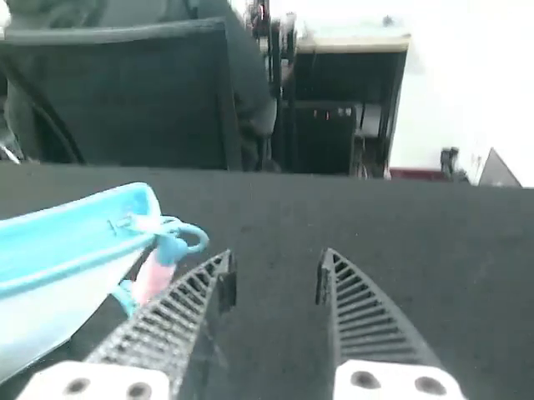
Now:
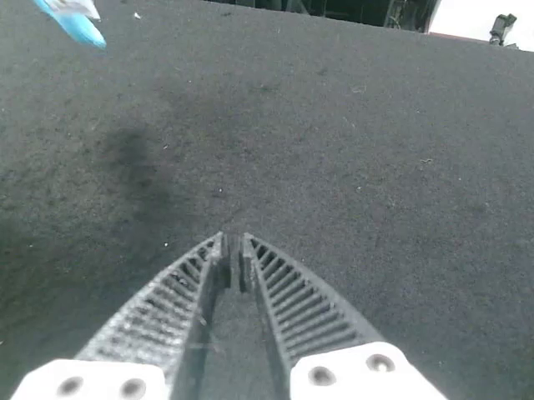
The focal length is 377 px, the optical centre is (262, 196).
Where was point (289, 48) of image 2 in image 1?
[248, 179]
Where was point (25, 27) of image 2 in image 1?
[44, 193]
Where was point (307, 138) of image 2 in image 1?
[268, 240]
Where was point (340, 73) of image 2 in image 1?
[288, 191]
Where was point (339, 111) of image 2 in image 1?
[289, 217]
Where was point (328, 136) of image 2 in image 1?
[283, 236]
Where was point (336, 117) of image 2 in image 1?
[288, 222]
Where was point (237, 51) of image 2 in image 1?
[210, 186]
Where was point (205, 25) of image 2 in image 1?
[184, 171]
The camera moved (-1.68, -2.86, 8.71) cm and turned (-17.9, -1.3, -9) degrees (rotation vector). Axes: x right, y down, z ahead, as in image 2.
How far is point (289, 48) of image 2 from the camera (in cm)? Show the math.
Same point in image 1: (248, 179)
Lens distortion: small
With the camera's turn undone = (248, 179) rotated by (17.9, 1.3, 9) degrees = (269, 54)
Parallax in x = 269 - 289 = -20 px
Pixels from centre = 269 - 262 = 7 px
Depth = (focal length * move right - pixels from centre * move ahead) / parallax = (377 * (-1.68) - 7 * 8.71) / (-20) = (-633.36 - 60.97) / (-20) = -694.33 / (-20) = 34.7 cm
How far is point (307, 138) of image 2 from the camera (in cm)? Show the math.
Same point in image 1: (268, 240)
Lens distortion: small
With the camera's turn undone = (268, 240) rotated by (17.9, 1.3, 9) degrees = (279, 123)
Parallax in x = 279 - 307 = -28 px
Pixels from centre = 279 - 262 = 17 px
Depth = (focal length * move right - pixels from centre * move ahead) / parallax = (377 * (-1.68) - 17 * 8.71) / (-28) = (-633.36 - 148.07) / (-28) = -781.43 / (-28) = 27.9 cm
